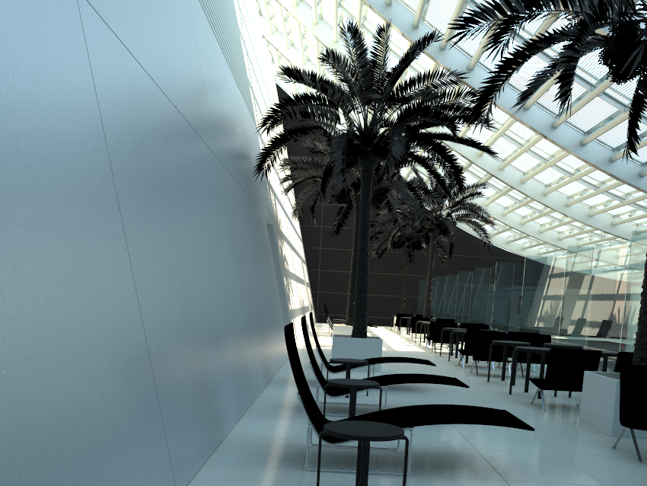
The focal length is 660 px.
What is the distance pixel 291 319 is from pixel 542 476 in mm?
13352

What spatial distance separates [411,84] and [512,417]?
951 centimetres

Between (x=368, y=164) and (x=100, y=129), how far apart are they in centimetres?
975

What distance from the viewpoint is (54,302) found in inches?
120

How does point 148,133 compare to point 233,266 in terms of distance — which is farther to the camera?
point 233,266

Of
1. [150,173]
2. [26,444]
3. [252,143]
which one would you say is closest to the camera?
[26,444]

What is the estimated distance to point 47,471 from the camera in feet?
8.42

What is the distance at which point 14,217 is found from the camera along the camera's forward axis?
113 inches

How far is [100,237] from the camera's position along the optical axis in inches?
154

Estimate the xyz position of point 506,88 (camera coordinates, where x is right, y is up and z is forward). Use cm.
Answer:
(515, 422, 1995)

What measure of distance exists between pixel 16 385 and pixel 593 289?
12.1m

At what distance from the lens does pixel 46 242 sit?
10.2 ft

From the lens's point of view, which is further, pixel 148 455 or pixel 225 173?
pixel 225 173

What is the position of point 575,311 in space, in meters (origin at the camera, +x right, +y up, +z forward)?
(4.93, -1.33, 12.98)

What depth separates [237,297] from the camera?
884cm

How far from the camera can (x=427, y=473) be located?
5.19 meters

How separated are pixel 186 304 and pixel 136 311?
1.48m

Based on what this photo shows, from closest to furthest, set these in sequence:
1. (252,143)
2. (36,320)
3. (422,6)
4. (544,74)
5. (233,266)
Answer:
(36,320) → (233,266) → (544,74) → (252,143) → (422,6)

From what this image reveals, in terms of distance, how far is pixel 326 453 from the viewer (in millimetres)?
5720

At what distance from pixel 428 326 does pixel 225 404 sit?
17.3 metres

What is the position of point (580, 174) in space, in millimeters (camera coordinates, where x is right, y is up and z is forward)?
(8185, 2100, 22012)

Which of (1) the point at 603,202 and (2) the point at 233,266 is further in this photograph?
(1) the point at 603,202

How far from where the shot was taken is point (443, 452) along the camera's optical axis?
5.98 metres
